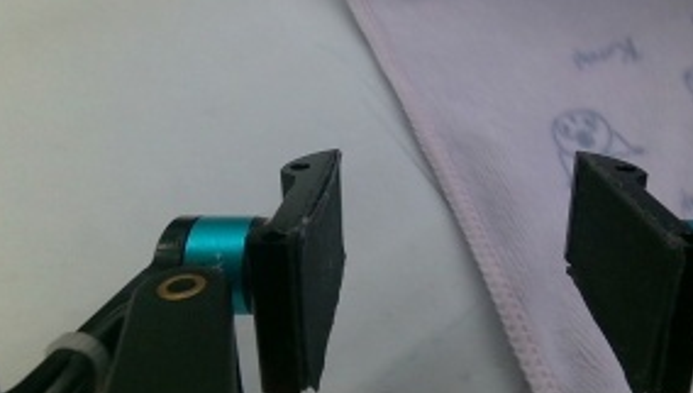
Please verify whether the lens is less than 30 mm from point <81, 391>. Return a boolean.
false
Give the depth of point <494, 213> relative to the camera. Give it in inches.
6 in
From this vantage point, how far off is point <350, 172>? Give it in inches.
6 in
